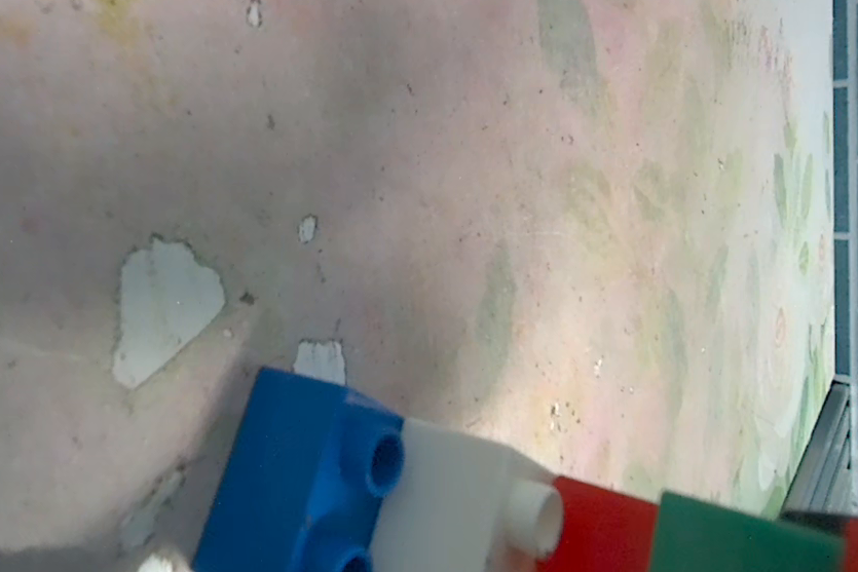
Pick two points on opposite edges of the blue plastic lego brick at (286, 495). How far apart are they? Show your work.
True size ≈ 2.4 cm
Opposite edges: (224, 474), (374, 525)
Apparent size = √((374 - 224)² + (525 - 474)²) = 158 px
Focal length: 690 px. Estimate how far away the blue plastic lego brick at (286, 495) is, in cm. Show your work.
Distance = focal length · true size / apparent size = 690 · 2.4 / 158 = 10.5 cm
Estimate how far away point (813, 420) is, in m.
0.516
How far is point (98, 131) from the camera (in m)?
0.091
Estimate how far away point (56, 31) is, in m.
0.086
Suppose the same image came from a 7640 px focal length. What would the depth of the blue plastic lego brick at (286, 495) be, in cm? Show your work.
Distance = focal length · true size / apparent size = 7640 · 2.4 / 158 = 116.1 cm
